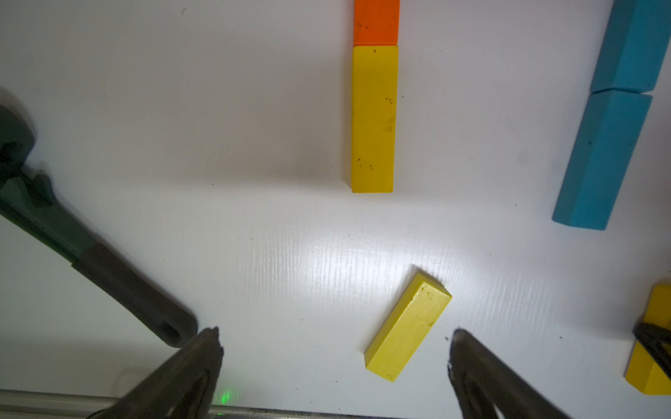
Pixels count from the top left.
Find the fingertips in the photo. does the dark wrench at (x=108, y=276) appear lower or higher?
higher
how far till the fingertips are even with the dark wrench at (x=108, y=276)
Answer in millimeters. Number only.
78
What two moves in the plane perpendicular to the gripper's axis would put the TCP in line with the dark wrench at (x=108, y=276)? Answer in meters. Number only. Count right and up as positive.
(-0.177, -0.038)
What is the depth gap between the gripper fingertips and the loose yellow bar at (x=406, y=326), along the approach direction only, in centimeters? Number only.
6.8
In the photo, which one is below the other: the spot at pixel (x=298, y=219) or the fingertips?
the fingertips
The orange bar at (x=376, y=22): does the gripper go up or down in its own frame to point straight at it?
up
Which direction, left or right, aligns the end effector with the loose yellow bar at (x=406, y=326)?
right
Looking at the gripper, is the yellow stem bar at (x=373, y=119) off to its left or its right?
right
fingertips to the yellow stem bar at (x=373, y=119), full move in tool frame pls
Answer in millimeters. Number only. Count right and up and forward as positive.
(26, 67, 106)
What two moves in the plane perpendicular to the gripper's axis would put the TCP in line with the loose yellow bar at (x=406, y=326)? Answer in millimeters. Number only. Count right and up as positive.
(58, -79)
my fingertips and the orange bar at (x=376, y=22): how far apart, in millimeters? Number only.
172
